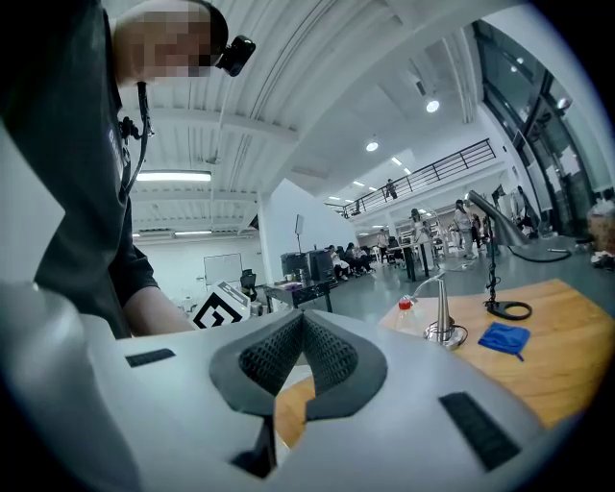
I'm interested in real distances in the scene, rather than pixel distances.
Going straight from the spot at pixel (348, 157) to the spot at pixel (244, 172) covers 354 centimetres.
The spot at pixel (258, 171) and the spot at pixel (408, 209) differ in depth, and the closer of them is the spot at pixel (258, 171).
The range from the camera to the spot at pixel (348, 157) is 437 centimetres.
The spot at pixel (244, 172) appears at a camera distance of 248 centimetres.
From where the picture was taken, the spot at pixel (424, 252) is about 251 centimetres away.
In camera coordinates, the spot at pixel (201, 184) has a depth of 245 centimetres.
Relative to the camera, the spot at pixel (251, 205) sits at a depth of 360 centimetres.
